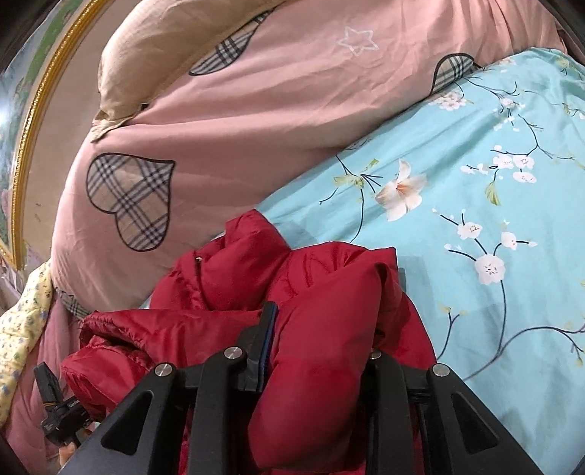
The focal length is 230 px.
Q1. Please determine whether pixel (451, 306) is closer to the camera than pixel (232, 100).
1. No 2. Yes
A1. 2

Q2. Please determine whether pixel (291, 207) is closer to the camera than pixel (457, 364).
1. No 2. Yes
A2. 1

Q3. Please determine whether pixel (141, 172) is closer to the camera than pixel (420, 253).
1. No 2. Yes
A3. 1

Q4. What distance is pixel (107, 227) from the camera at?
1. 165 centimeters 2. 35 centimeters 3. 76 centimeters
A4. 2

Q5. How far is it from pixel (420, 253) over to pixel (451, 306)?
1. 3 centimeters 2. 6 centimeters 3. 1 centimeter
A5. 2

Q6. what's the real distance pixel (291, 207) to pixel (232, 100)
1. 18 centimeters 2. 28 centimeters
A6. 1

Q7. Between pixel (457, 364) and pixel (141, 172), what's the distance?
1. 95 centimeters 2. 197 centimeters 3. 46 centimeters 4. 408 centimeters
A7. 3

